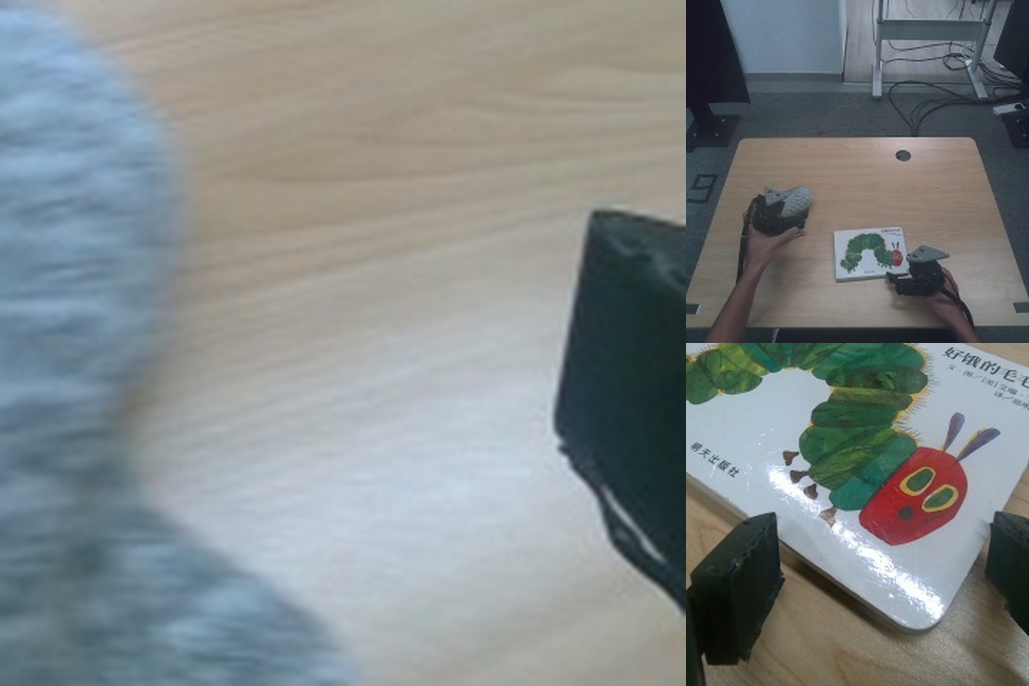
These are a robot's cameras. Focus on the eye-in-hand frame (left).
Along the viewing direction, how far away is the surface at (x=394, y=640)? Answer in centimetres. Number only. 18.2
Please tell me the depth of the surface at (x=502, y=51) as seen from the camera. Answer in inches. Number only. 10.2
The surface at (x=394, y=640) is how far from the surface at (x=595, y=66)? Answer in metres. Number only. 0.147
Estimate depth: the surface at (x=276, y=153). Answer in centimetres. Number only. 23.0
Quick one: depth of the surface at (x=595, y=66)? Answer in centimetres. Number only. 26.2
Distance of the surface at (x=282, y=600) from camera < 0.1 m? No
